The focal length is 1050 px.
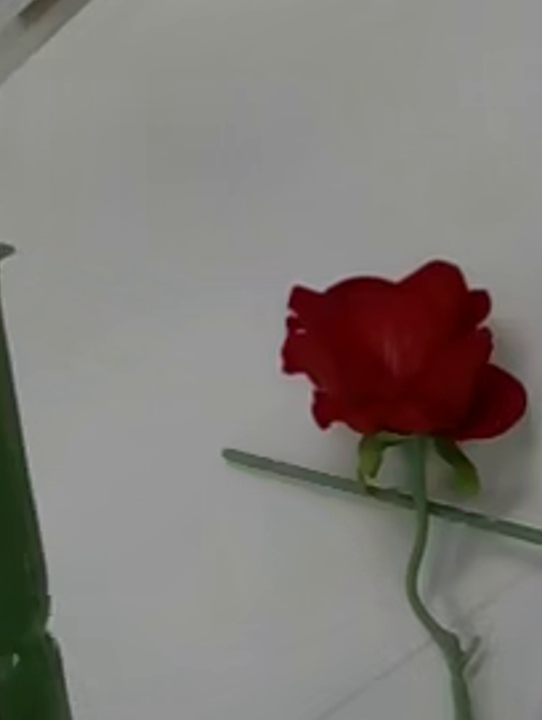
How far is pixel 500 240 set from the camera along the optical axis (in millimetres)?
454

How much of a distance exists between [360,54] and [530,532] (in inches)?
10.28

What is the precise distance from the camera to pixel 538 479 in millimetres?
412

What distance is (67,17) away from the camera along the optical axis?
694 mm

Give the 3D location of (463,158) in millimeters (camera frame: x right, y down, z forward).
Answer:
(86, -92, 479)

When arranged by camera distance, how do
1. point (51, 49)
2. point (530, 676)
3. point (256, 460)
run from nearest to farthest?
point (530, 676) → point (256, 460) → point (51, 49)

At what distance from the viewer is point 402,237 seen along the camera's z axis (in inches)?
18.97

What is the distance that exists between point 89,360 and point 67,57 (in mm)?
235

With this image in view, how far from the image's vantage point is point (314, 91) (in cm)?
54.4

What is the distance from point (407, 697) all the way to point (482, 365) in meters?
0.127

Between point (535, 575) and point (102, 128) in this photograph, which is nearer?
point (535, 575)

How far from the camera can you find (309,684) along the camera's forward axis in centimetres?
43.3

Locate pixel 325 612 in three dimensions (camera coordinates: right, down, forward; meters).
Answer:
(0.021, 0.101, 0.439)

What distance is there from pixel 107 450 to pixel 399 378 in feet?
0.638

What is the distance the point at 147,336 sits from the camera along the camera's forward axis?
547 millimetres

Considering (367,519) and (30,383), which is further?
(30,383)

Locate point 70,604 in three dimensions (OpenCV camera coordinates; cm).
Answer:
(-9.8, 11.8, 51.3)

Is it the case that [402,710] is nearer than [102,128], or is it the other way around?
[402,710]

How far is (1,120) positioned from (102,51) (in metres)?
0.090

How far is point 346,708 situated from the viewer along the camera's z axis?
16.58 inches

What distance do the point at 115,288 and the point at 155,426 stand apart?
93 mm

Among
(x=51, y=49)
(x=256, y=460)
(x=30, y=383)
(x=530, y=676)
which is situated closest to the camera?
(x=530, y=676)

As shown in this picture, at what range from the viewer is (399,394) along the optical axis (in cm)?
39.5
